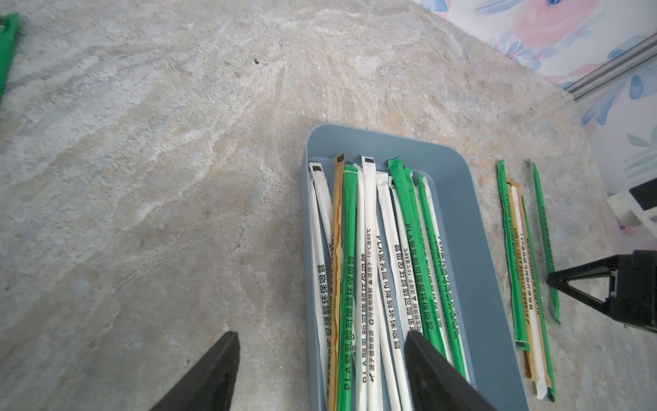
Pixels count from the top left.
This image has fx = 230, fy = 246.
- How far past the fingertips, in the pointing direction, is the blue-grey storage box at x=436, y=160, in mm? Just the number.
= 183
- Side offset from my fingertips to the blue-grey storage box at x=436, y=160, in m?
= 0.122 to the right
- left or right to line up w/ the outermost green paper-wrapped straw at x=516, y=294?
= right
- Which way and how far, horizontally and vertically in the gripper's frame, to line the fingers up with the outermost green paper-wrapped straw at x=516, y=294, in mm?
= 227 to the right and 120 down
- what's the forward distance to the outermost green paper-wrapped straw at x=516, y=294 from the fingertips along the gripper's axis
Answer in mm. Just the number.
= 137
